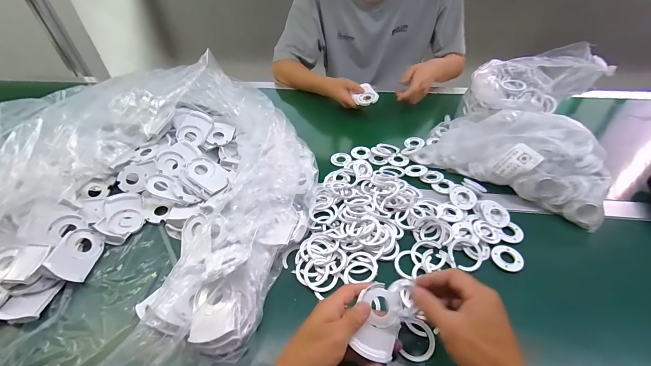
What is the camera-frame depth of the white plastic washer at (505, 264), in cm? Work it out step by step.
Edges: (491, 250), (523, 266)
Physical size across the view: about 5.6 cm
Size in the image = sqrt((523 - 491)^2 + (266 - 250)^2) = 36 px
Focal length: about 300 px
Distance = focal length * physical size / size in the image = 300 * 5.6 / 36 = 46.7 cm
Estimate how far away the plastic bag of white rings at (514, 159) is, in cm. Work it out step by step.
Edges: (416, 151), (600, 225)
Physical size across the view: about 38.9 cm
Size in the image = sqrt((600 - 416)^2 + (225 - 151)^2) = 198 px
Distance = focal length * physical size / size in the image = 300 * 38.9 / 198 = 58.9 cm
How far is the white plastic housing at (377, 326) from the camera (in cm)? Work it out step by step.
Edges: (383, 285), (368, 360)
Physical size across the view: about 9.3 cm
Size in the image = sqrt((383 - 368)^2 + (360 - 285)^2) = 76 px
Distance = focal length * physical size / size in the image = 300 * 9.3 / 76 = 36.7 cm
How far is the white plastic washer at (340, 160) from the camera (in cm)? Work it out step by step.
Edges: (330, 159), (352, 159)
Physical size across the view: about 4.9 cm
Size in the image = 352 - 330 = 22 px
Distance = focal length * physical size / size in the image = 300 * 4.9 / 22 = 66.8 cm
